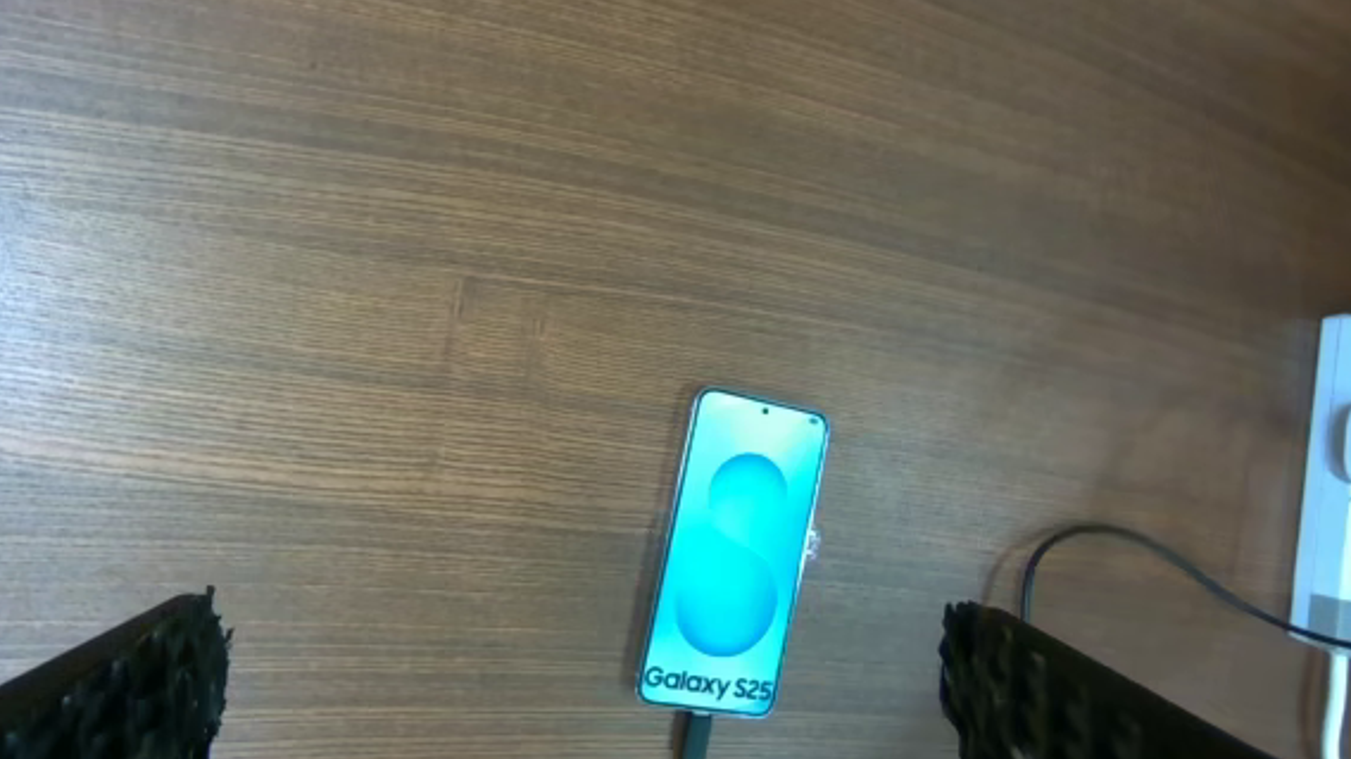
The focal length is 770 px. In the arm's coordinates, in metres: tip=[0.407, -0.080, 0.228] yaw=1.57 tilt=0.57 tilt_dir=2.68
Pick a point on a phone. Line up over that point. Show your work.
Phone: pixel (757, 438)
Where the gripper would land: (439, 470)
Offset right in the picture ≈ 0.145 m
Offset up in the picture ≈ 0.013 m
Picture right, in the arm's axes = (cos(yaw), sin(yaw)) = (cos(1.57), sin(1.57)) = (0.001, 1.000)
Picture up, in the arm's axes = (-sin(yaw), cos(yaw)) = (-1.000, 0.001)
Move = offset right × picture right + offset up × picture up = 0.145 × (0.001, 1.000) + 0.013 × (-1.000, 0.001) = (-0.013, 0.145) m
Target = tip + move = (0.407, -0.080) + (-0.013, 0.145) = (0.394, 0.065) m
Length of the move = √((-0.013)² + 0.145²) = 0.146 m
Already lined up (within 0.02 m)? 0.146 ≥ 0.02, so no
